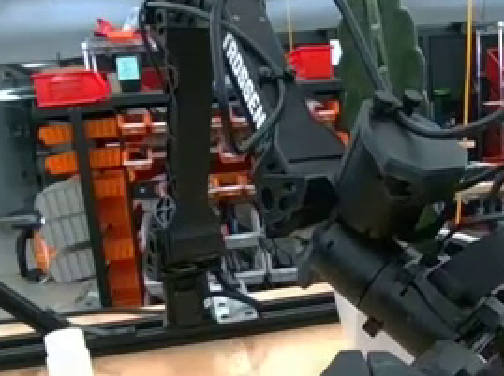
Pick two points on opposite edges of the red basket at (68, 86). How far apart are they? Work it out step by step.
Physical span ≈ 28.7 cm
Edge pixels: (37, 90), (108, 85)
Span in the image = √((108 − 37)² + (90 − 85)²) = 71 px
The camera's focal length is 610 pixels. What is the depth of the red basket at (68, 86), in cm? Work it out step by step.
Distance = focal length × physical span / span in the image = 610 × 28.7 / 71 = 246.6 cm
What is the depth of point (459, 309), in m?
0.371
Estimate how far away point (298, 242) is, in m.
0.434
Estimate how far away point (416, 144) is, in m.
0.361
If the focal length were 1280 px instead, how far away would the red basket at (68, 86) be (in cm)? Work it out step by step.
Distance = focal length × physical span / span in the image = 1280 × 28.7 / 71 = 517.4 cm
